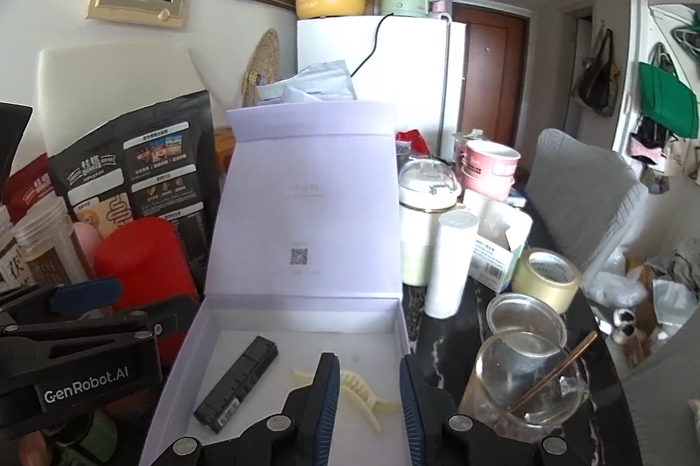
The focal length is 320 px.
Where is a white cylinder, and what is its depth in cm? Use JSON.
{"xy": [456, 234], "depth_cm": 31.9}
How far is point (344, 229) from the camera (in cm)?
35.0
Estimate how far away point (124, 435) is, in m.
0.23
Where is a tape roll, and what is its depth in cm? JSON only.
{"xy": [530, 280], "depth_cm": 39.8}
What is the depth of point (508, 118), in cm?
315.2
